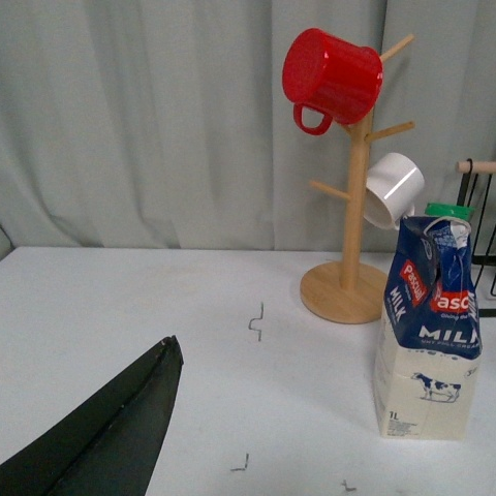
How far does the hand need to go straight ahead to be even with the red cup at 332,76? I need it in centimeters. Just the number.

30.3

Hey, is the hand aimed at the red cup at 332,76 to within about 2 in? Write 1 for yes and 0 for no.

1

